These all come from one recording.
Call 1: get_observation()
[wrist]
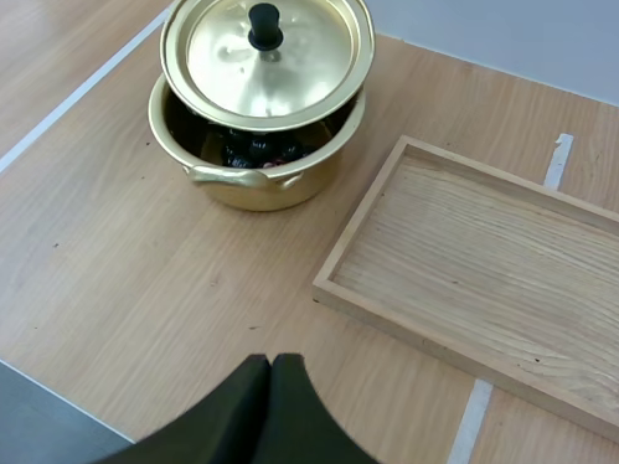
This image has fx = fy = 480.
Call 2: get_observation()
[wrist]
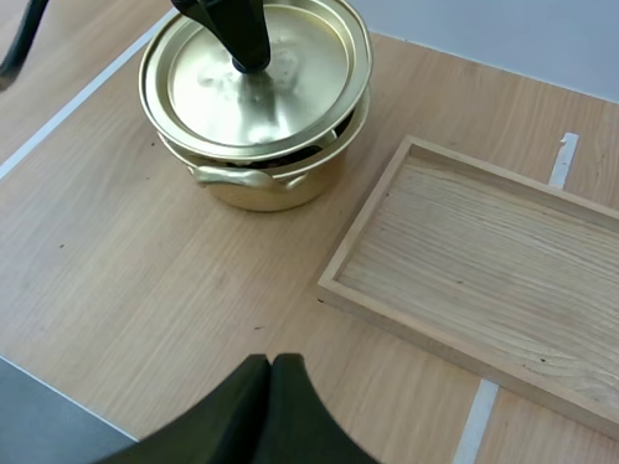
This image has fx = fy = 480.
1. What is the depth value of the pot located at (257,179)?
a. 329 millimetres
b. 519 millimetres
a
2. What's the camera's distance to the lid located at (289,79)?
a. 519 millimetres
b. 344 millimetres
b
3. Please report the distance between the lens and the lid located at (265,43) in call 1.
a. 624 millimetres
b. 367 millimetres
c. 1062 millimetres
b
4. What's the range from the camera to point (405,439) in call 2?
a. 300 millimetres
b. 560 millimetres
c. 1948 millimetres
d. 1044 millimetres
a
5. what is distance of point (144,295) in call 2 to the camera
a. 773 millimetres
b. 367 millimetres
b
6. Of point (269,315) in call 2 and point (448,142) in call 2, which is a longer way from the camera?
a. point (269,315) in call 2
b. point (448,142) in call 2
b
